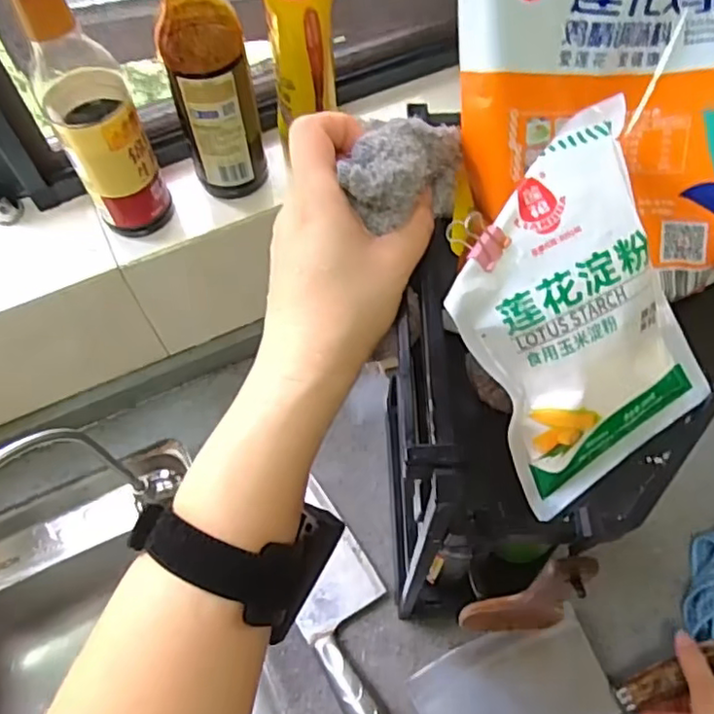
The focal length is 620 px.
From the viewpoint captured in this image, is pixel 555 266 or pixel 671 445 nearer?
pixel 555 266

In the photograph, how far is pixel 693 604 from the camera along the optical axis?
1.885 ft

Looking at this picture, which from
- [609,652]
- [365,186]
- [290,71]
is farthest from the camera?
[609,652]

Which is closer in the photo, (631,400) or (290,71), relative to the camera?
(631,400)

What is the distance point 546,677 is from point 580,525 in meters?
0.33

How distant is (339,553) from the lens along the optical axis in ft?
2.00

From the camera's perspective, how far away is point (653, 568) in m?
0.60

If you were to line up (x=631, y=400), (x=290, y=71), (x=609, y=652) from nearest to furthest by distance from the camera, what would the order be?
1. (x=631, y=400)
2. (x=290, y=71)
3. (x=609, y=652)

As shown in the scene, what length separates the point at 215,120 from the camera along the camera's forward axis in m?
0.51

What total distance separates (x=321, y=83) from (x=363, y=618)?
47.8 cm

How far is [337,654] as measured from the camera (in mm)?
558

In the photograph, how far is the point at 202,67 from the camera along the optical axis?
0.48 metres

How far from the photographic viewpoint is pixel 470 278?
287 millimetres

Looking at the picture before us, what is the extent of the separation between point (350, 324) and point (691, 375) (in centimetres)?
19.6

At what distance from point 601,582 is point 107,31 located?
25.91 inches

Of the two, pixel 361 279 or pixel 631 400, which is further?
pixel 631 400

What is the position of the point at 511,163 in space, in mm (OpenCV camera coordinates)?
(73, -92, 300)

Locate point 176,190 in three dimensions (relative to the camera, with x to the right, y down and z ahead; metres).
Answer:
(-0.177, -0.163, 0.615)

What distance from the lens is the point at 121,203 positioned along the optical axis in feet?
1.76

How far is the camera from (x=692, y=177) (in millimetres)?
308

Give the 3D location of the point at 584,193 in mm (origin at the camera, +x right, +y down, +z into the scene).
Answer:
(106, -76, 293)

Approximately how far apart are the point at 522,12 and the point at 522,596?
1.292 ft

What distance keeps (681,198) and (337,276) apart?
0.18m
